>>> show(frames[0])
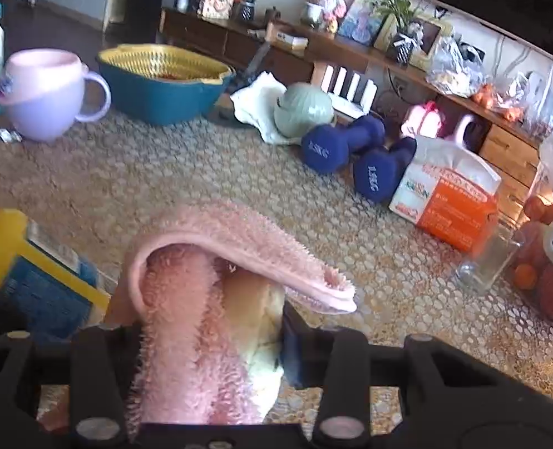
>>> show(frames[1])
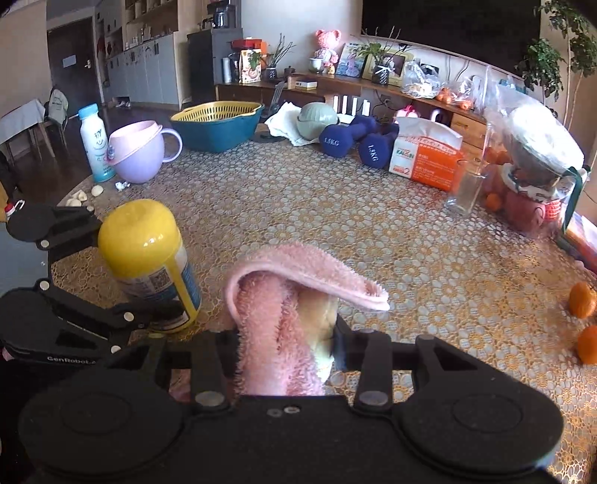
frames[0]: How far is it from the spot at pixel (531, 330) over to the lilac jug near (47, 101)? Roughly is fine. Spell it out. Five hundred ninety-seven millimetres
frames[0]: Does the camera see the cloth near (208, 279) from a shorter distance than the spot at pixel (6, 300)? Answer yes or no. Yes
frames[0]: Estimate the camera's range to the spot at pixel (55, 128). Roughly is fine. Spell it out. Four hundred nineteen millimetres
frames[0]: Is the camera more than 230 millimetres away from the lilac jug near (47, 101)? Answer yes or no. Yes
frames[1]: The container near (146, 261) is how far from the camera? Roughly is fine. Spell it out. One hundred sixty-one millimetres
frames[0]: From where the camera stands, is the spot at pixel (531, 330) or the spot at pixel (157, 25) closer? The spot at pixel (531, 330)
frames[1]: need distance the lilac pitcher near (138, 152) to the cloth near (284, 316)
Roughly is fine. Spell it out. Four hundred six millimetres
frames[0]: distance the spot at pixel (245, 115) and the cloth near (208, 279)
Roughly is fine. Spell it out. Four hundred ninety-eight millimetres
